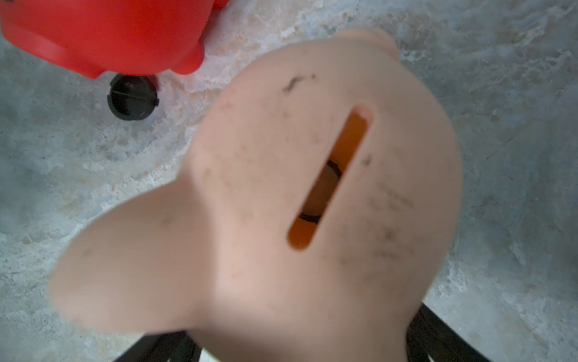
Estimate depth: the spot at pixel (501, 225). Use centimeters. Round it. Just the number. 13
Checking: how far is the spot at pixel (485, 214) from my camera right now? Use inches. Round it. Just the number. 5
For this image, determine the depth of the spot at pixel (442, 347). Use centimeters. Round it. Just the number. 6
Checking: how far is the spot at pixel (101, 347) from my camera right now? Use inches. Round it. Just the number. 6
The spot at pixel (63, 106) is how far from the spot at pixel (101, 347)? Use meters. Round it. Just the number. 0.17
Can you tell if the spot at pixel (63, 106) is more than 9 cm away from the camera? Yes
